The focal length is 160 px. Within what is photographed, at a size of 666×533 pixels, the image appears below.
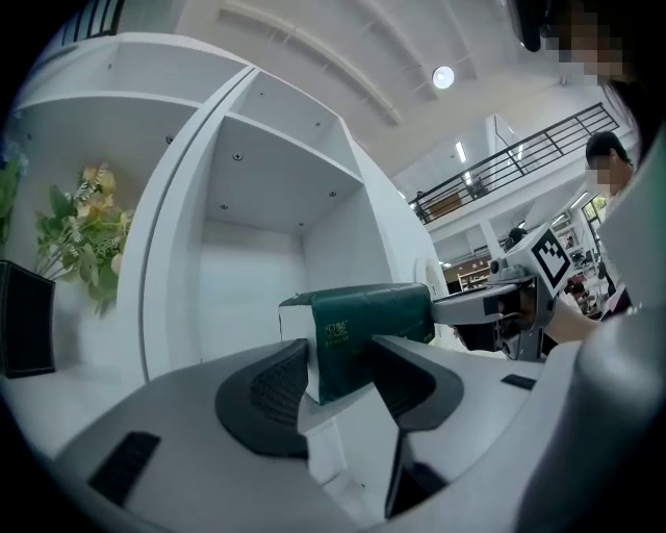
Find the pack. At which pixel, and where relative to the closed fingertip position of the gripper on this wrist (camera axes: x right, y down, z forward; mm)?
(369, 324), offset (17, -12, -7)

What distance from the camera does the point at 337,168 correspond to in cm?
24.6

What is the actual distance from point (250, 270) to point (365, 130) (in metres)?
5.309

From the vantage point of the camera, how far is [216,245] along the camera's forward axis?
293 millimetres

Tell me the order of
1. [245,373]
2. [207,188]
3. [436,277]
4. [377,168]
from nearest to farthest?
[245,373] < [207,188] < [436,277] < [377,168]

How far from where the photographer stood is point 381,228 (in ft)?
0.889

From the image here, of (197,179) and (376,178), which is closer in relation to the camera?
(197,179)

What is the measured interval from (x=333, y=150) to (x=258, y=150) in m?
0.266

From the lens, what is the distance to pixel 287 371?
7.1 cm

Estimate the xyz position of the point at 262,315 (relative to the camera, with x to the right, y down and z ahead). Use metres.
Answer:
(-0.156, 0.114, 0.319)

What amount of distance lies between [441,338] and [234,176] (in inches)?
50.06

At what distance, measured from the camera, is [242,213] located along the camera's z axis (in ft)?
1.018

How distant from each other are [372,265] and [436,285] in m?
1.220

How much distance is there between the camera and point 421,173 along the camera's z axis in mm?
4171

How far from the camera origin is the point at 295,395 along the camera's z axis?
76mm

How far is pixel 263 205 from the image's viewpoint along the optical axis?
0.302m

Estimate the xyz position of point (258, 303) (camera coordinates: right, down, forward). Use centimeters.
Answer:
(-16.6, 8.7, 32.1)

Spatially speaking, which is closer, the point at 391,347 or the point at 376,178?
the point at 391,347
